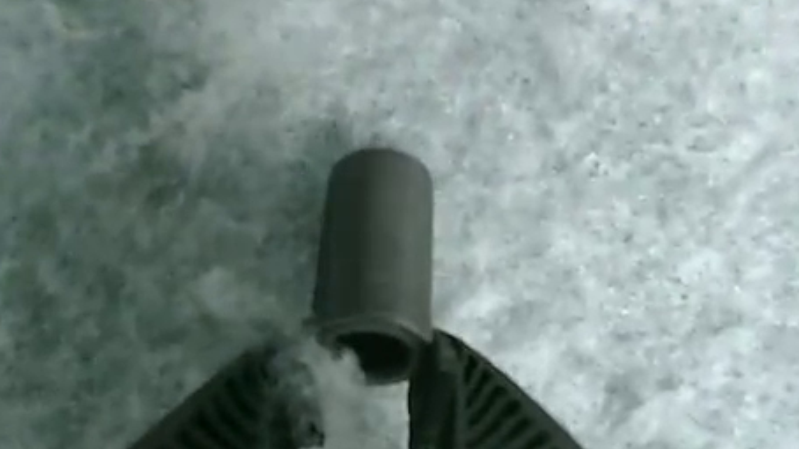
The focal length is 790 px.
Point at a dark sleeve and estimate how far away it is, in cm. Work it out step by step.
Position in the image: (375, 247)
Edges: (372, 148), (372, 382)
Span in pixels = 382 − 148 = 234 px
Actual span ≈ 3.6 cm
Distance = focal length × actual span / span in pixels = 790 × 3.6 / 234 = 12.2 cm
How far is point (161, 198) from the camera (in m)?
0.133
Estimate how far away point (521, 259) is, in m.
0.145
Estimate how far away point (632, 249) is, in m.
0.150
